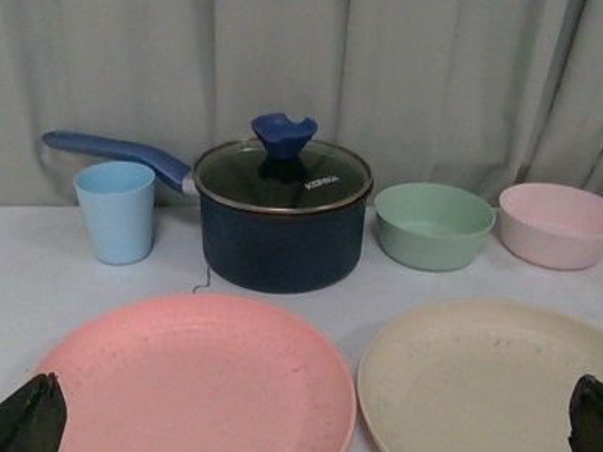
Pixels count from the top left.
Find the pink plate. Give the pixel, then the depth in mm. Don't guess: give unknown if it isn't shown. -> column 198, row 412, 434 mm
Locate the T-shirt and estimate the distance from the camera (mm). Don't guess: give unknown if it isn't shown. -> unknown
Straight-line distance, the point at column 52, row 55 to the point at column 585, row 186 (mm)? No need to be exact. Number only. -> 597
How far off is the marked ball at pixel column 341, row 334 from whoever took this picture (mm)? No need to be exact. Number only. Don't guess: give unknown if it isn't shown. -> unknown
